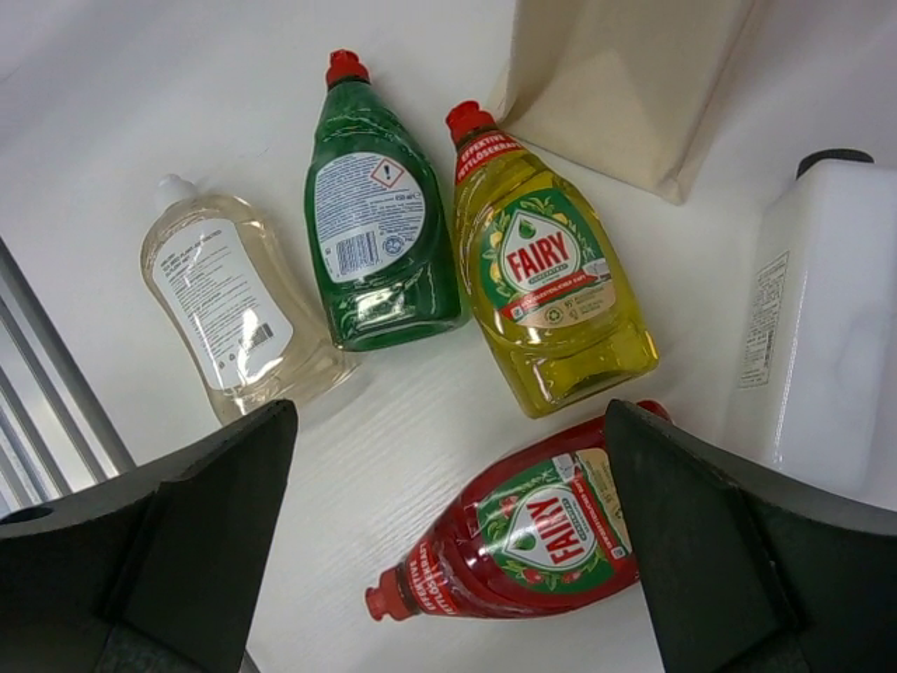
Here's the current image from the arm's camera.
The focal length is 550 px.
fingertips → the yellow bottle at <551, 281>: 185 millimetres
